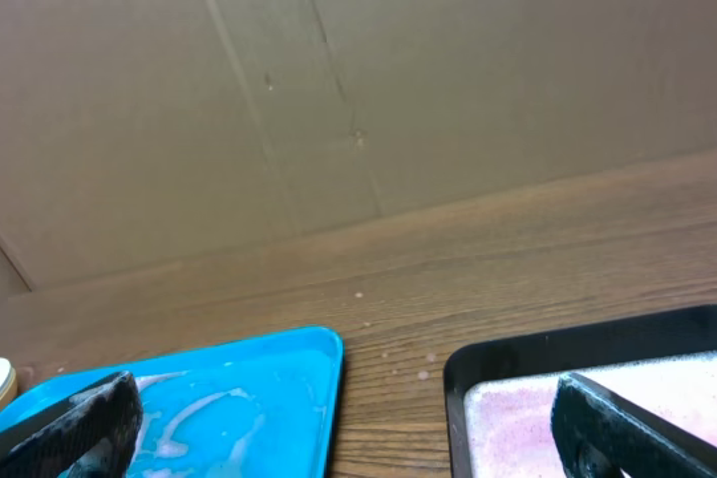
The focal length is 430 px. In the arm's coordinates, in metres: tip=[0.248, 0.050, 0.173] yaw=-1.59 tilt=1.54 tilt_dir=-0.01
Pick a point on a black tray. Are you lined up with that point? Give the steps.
Black tray: at (640, 412)
Going straight down, the gripper lands: below the image
Offset right in the image ≈ 0.052 m
Offset up in the image ≈ -0.018 m, ignoring height (the point only appears above the landing spot because of the viewpoint)
Image right, in the arm's axes = (cos(yaw), sin(yaw)) = (cos(-1.59), sin(-1.59)) = (-0.019, -1.000)
Image up, in the arm's axes = (-sin(yaw), cos(yaw)) = (1.000, -0.019)
Move = offset right * image right + offset up * image up = 0.052 * (-0.019, -1.000) + (-0.018) * (1.000, -0.019) = (-0.019, -0.052) m
New position = tip + move = (0.248, 0.050) + (-0.019, -0.052) = (0.229, -0.002) m
Distance to move = sqrt((-0.019)^2 + (-0.052)^2) = 0.055 m
Lined up (within 0.02 m)? 0.055 >= 0.02, so no
